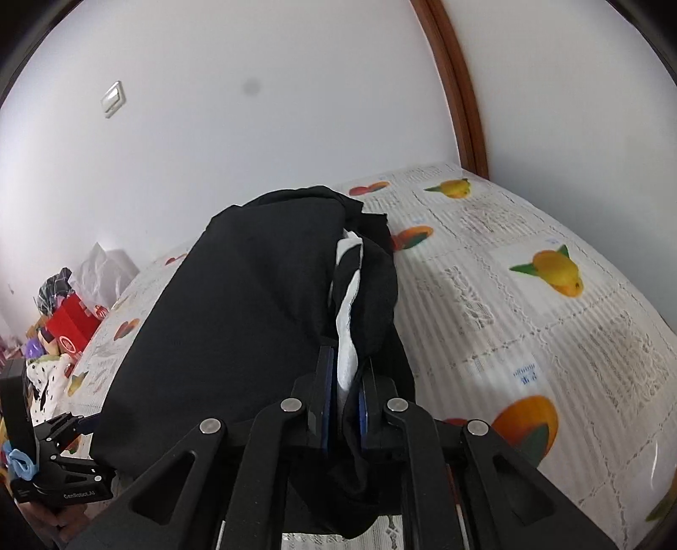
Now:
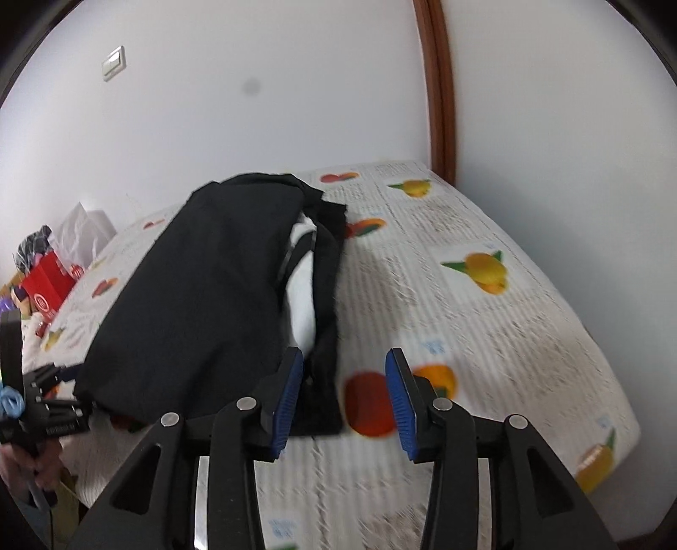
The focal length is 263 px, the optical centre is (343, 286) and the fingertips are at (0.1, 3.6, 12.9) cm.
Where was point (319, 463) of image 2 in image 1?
[396, 542]
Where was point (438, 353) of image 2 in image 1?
[531, 381]
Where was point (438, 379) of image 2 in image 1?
[537, 414]
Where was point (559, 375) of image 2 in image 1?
[652, 380]
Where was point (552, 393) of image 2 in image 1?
[649, 403]
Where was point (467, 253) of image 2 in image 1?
[532, 253]
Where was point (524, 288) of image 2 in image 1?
[600, 284]
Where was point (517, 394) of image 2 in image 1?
[618, 413]
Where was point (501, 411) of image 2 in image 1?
[603, 437]
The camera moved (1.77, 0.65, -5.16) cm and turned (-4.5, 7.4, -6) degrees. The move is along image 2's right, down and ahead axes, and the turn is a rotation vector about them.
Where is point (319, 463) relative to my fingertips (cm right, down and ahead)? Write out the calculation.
Same point in image 1: (396, 542)
Lens distortion: too large to triangulate
Estimated depth ≈ 14.2 cm
Right of the camera ≈ -1.6 cm
Down from the camera ≈ 11.5 cm
Offset = (right, down, depth) − fingertips = (-1.6, 11.5, 14.2) − (0.1, 3.6, 12.9) = (-1.7, 7.9, 1.3) cm
If I closed now, would that point be between the fingertips? no
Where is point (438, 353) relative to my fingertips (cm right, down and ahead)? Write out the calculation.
Same point in image 1: (531, 381)
Lens distortion: too large to triangulate
Estimated depth ≈ 19.5 cm
Right of the camera ≈ 7.5 cm
Down from the camera ≈ 5.3 cm
Offset = (right, down, depth) − fingertips = (7.5, 5.3, 19.5) − (0.1, 3.6, 12.9) = (7.4, 1.7, 6.6) cm
If I closed now, would that point be between the fingertips? no
